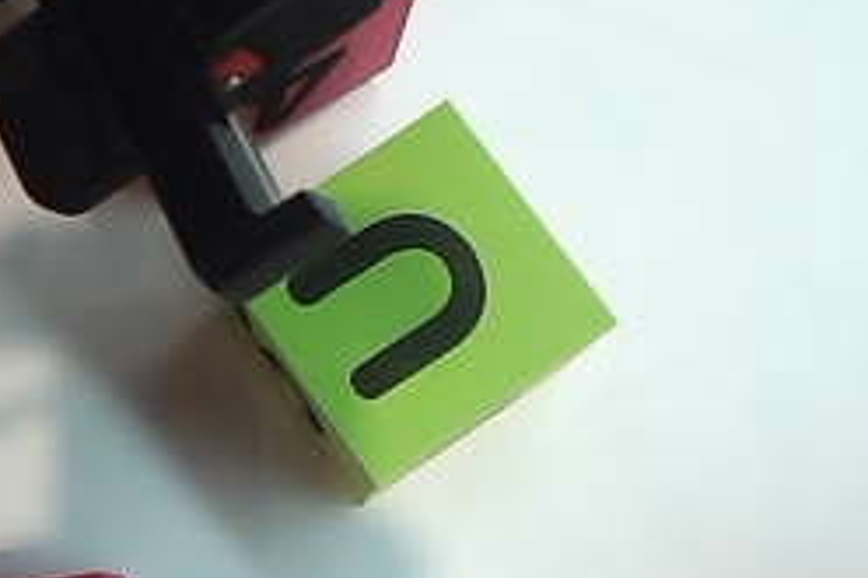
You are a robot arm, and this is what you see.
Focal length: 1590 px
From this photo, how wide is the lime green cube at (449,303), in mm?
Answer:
52 millimeters
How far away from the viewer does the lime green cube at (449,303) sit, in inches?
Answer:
11.0 inches
